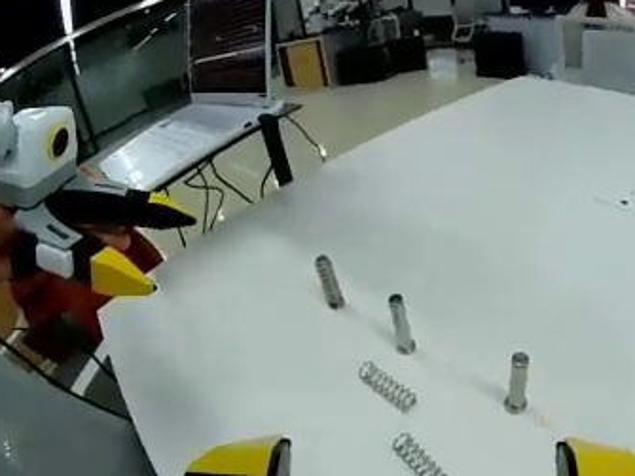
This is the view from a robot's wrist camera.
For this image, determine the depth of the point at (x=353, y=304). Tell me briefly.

Approximately 39.3 cm.

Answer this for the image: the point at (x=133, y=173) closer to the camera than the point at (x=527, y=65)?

yes

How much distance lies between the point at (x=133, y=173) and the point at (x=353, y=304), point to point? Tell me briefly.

Approximately 38.3 cm.

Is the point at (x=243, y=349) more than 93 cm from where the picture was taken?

no

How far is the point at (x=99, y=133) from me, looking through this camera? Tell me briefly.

That's 517.2 cm.

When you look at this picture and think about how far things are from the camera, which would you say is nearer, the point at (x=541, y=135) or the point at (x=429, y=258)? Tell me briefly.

Closer: the point at (x=429, y=258)

